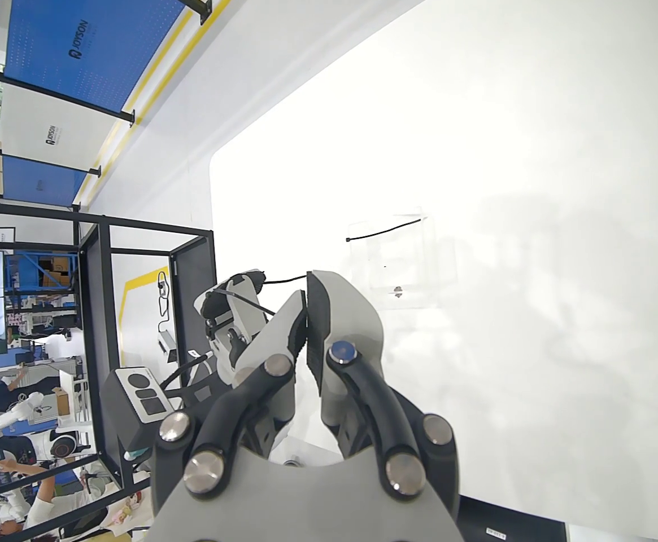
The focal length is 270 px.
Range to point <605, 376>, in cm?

The depth is 23.4 cm.

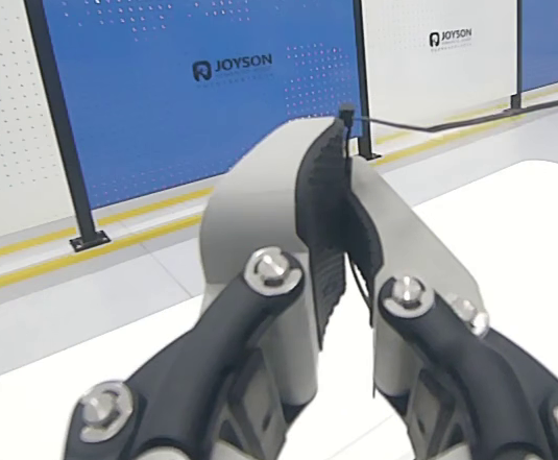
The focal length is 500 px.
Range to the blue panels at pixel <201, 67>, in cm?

The depth is 214.4 cm.

